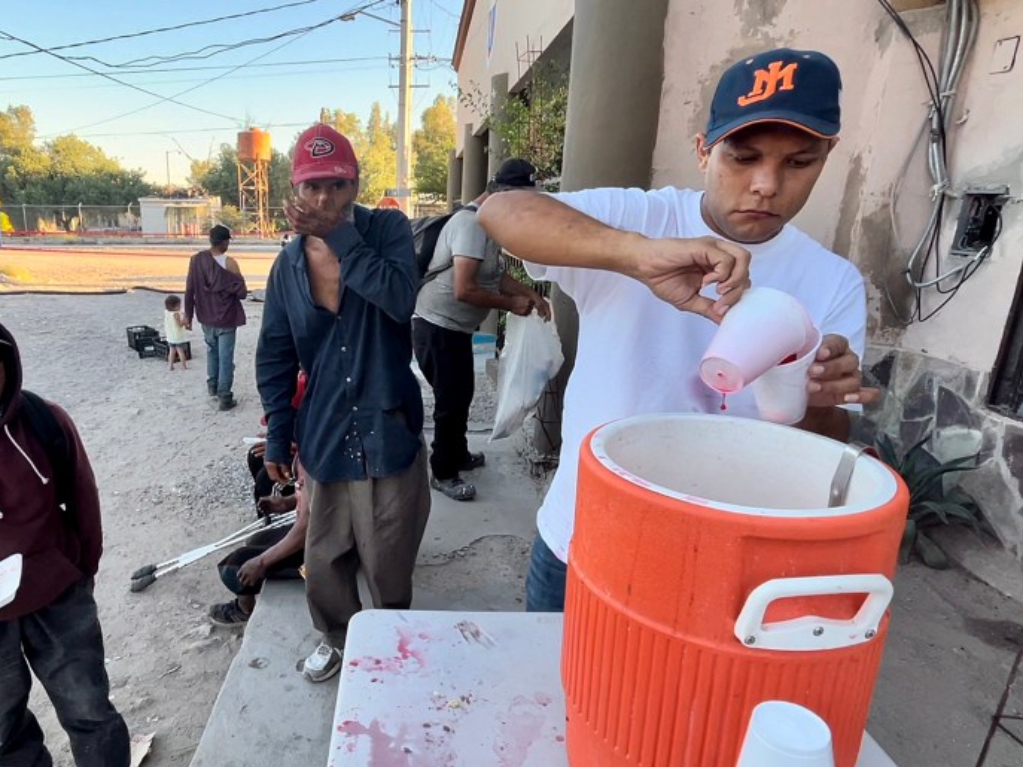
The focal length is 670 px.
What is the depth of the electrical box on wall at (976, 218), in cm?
292.8
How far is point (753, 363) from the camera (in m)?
0.93
